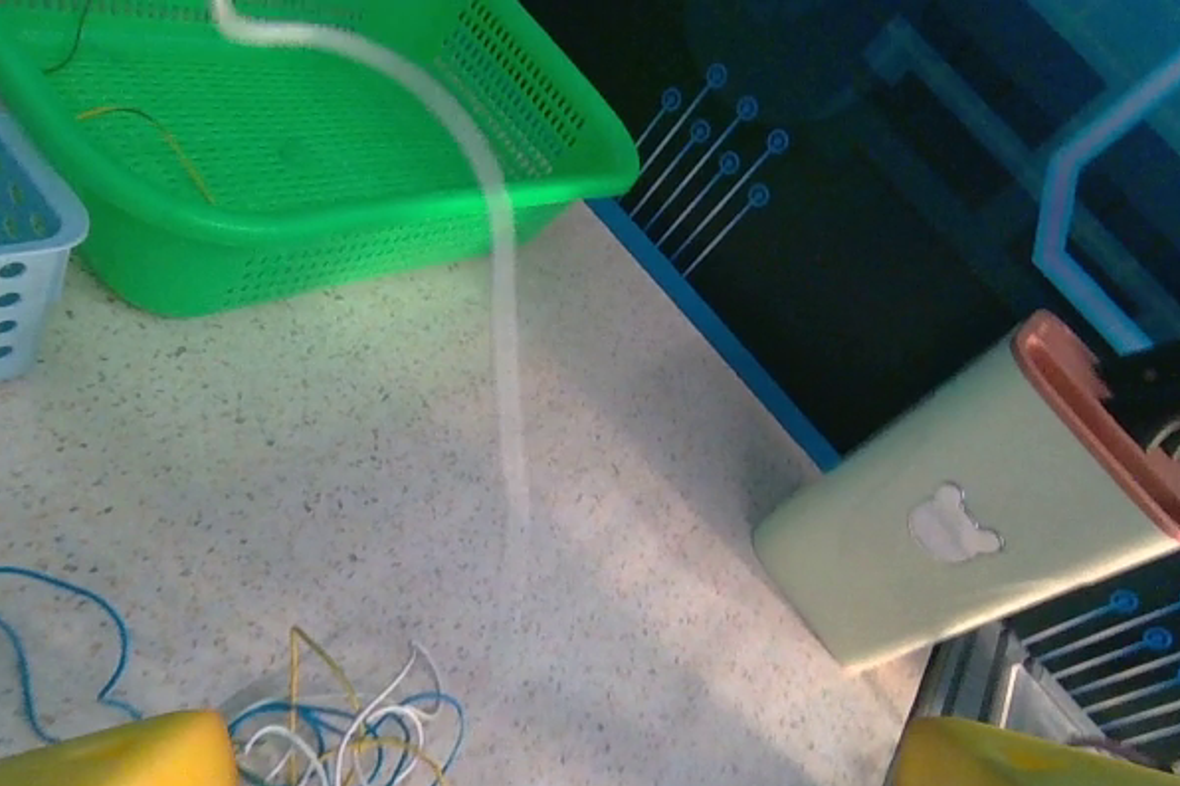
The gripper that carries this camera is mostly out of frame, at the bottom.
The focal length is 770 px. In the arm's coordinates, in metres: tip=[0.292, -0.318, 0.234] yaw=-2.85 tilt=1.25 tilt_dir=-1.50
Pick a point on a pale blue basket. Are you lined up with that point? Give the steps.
Pale blue basket: pixel (0, 222)
Where the gripper would land if lowered vertically: below the image
Gap right in the image ≈ -0.146 m
Gap up in the image ≈ 0.222 m
Image right, in the arm's axes = (cos(yaw), sin(yaw)) = (cos(-2.85), sin(-2.85)) = (-0.958, -0.287)
Image up, in the arm's axes = (-sin(yaw), cos(yaw)) = (0.287, -0.958)
Move = gap right · image right + gap up · image up = -0.146 · (-0.958, -0.287) + 0.222 · (0.287, -0.958) = (0.204, -0.171) m
Target = tip + move = (0.292, -0.318) + (0.204, -0.171) = (0.496, -0.489) m
Distance to move = √(0.204² + (-0.171)²) = 0.266 m
Lined up (within 0.02 m)? 0.266 ≥ 0.02, so no
